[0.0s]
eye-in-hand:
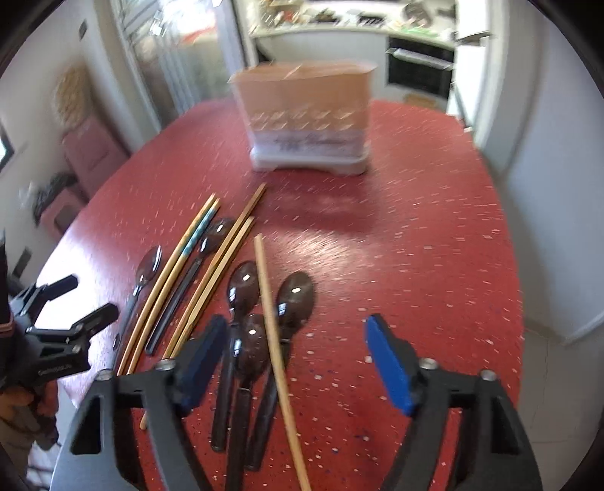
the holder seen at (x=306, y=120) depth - 237 mm
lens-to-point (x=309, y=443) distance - 125 mm
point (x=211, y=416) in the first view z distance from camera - 140 mm
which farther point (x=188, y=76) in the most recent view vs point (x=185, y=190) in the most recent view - point (x=188, y=76) in the most recent view
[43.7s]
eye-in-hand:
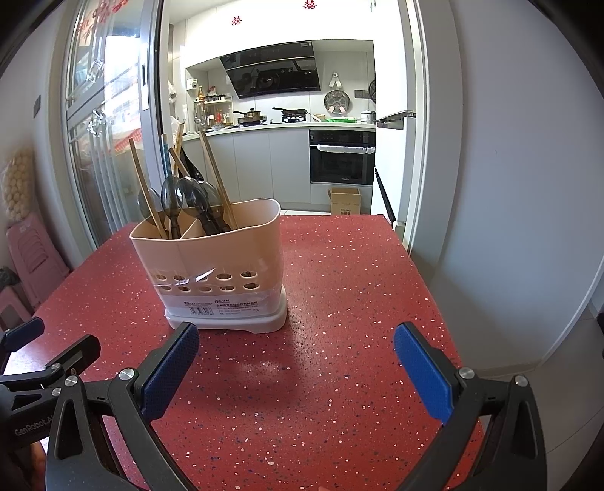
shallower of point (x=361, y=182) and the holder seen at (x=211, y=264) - the holder seen at (x=211, y=264)
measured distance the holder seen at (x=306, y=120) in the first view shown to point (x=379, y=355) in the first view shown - 251 mm
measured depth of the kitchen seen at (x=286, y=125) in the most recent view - 1657 mm
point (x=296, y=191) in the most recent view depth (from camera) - 1972 mm
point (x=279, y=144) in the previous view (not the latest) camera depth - 276 mm
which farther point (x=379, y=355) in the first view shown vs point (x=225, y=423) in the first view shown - point (x=225, y=423) in the first view shown
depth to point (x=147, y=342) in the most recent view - 235 mm
